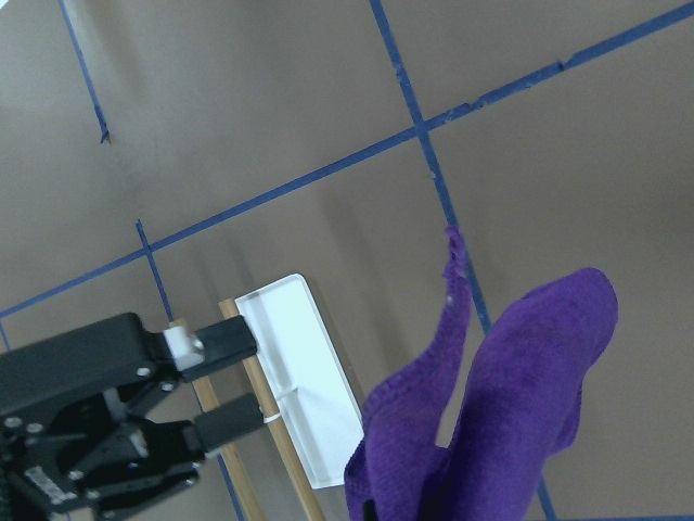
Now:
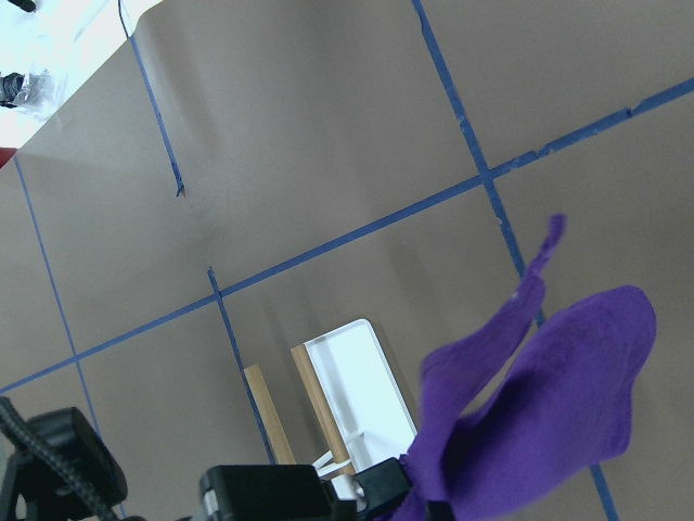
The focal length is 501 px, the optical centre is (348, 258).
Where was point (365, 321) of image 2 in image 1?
[299, 277]
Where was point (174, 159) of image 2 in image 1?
[97, 102]
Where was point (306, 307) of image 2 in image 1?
[239, 262]
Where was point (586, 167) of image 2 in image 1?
[518, 121]
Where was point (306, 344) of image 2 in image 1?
[238, 300]
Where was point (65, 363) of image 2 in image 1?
out of view
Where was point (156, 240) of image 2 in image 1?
[80, 190]
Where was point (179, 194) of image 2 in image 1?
[104, 141]
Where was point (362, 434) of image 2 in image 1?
[296, 390]
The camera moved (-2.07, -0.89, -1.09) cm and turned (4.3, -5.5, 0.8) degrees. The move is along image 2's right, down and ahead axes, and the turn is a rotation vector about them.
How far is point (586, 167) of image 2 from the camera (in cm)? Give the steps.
In image 1: (518, 121)
Lens distortion: small
With the camera's turn undone = (518, 121) rotated by (-4.3, 5.5, -0.8) degrees = (568, 154)
Disparity in x = 568 - 586 = -18 px
Pixels from centre = 568 - 348 = 220 px
Depth = (focal length * move right - pixels from centre * move ahead) / disparity = (501 * (-2.07) - 220 * (-1.09)) / (-18) = (-1037.07 - (-239.8)) / (-18) = -797.27 / (-18) = 44.3 cm
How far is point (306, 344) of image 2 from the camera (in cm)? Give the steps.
In image 1: (238, 300)
Lens distortion: small
With the camera's turn undone = (238, 300) rotated by (-4.3, 5.5, -0.8) degrees = (288, 338)
Disparity in x = 288 - 306 = -18 px
Pixels from centre = 288 - 348 = -60 px
Depth = (focal length * move right - pixels from centre * move ahead) / disparity = (501 * (-2.07) - (-60) * (-1.09)) / (-18) = (-1037.07 - 65.4) / (-18) = -1102.47 / (-18) = 61.2 cm
